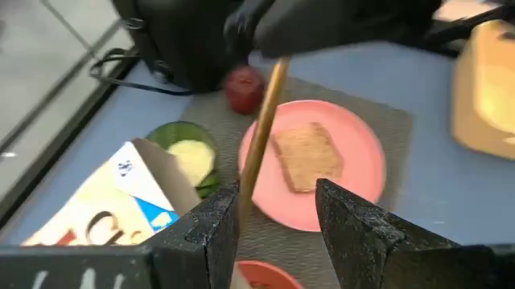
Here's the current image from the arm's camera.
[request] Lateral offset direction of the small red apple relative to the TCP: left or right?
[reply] Confirmed: left.
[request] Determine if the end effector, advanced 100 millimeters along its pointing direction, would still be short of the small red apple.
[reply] yes
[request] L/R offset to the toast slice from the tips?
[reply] 62 millimeters to the right, roughly.
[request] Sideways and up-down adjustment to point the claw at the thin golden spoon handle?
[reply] Move 6 millimeters to the left and 36 millimeters up to align with the thin golden spoon handle.
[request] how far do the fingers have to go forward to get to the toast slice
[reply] Roughly 254 millimeters.
